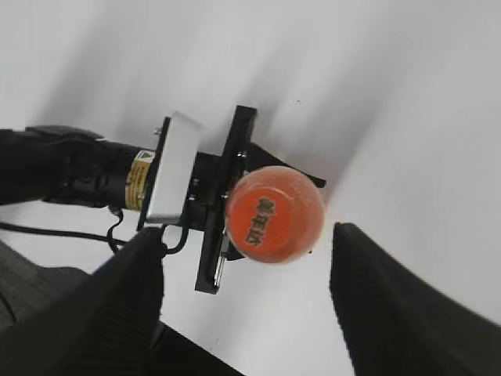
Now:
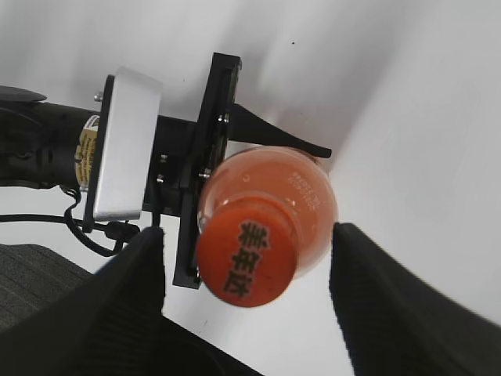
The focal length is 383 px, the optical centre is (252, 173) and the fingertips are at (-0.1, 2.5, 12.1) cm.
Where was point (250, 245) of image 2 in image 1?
[263, 212]
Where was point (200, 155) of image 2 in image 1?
[223, 182]
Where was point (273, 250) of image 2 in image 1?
[278, 215]
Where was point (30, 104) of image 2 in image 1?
[96, 139]
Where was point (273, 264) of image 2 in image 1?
[278, 224]
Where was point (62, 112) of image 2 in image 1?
[118, 147]
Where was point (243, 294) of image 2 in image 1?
[257, 243]
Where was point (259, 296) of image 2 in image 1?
[267, 246]
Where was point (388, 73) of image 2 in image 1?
[377, 123]
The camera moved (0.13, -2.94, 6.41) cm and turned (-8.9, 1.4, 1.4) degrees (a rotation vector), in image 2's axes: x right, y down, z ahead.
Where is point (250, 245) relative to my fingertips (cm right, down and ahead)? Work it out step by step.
Same point in image 1: (263, 212)
Lens distortion: small
Corrected for the turn = (263, 212) rotated by (8.9, -1.4, -1.4) degrees = (254, 152)
Parallax in y = 152 − 245 = -93 px
Pixels from centre = 152 − 173 = -21 px
Depth = (focal length × move down − pixels from centre × move ahead) ÷ parallax = (383 × (-2.94) − (-21) × 6.41) ÷ (-93) = (-1126.02 − (-134.61)) ÷ (-93) = -991.41 ÷ (-93) = 10.7 cm
Right of the camera = (x − centre x) × depth ÷ focal length = (250 − 252) × 10.7 ÷ 383 = -0.1 cm
Down from the camera = (y − centre y) × depth ÷ focal length = (245 − 173) × 10.7 ÷ 383 = 2.0 cm
Offset = (right, down, depth) − fingertips = (-0.1, 2.0, 10.7) − (-0.1, 2.5, 12.1) = (0.0, -0.5, -1.4) cm
Is that point where the fingertips would close? maybe
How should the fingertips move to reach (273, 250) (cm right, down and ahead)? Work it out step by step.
Same point in image 1: (278, 215)
Lens distortion: small
Corrected for the turn = (278, 215) rotated by (8.9, -1.4, -1.4) degrees = (269, 155)
Parallax in y = 155 − 250 = -95 px
Pixels from centre = 155 − 173 = -18 px
Depth = (focal length × move down − pixels from centre × move ahead) ÷ parallax = (383 × (-2.94) − (-18) × 6.41) ÷ (-95) = (-1126.02 − (-115.38)) ÷ (-95) = -1010.64 ÷ (-95) = 10.6 cm
Right of the camera = (x − centre x) × depth ÷ focal length = (273 − 252) × 10.6 ÷ 383 = 0.6 cm
Down from the camera = (y − centre y) × depth ÷ focal length = (250 − 173) × 10.6 ÷ 383 = 2.1 cm
Offset = (right, down, depth) − fingertips = (0.6, 2.1, 10.6) − (-0.1, 2.5, 12.1) = (0.7, -0.4, -1.5) cm
Is that point where the fingertips would close? yes
